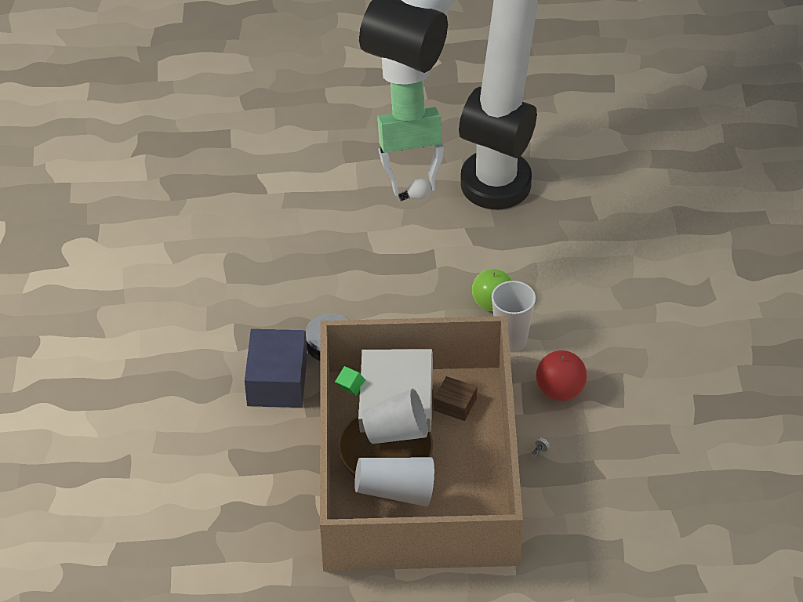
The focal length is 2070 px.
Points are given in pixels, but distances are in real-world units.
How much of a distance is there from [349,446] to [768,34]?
1.271 m

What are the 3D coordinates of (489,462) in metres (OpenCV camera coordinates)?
(0.140, 0.256, 3.276)

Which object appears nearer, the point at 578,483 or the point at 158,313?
the point at 578,483

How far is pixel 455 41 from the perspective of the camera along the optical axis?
394.4cm

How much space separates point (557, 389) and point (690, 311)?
0.317m

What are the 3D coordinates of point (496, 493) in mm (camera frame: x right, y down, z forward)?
(149, 301, 3237)

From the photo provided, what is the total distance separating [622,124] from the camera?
3.789m

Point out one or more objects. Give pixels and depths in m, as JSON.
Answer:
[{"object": "cup", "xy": [396, 418], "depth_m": 3.160}, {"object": "box", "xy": [276, 368], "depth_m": 3.327}]

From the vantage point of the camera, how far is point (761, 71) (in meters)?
3.879

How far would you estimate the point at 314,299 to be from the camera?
3.514 m

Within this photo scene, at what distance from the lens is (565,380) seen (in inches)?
130.23

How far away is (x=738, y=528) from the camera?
3.191 meters

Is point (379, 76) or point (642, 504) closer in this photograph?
point (642, 504)

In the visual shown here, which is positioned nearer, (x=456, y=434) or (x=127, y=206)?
(x=456, y=434)

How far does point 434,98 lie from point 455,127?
8.7 cm

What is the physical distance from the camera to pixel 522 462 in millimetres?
3280

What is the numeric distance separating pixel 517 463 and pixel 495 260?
54.1cm

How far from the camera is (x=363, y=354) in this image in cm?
330.9
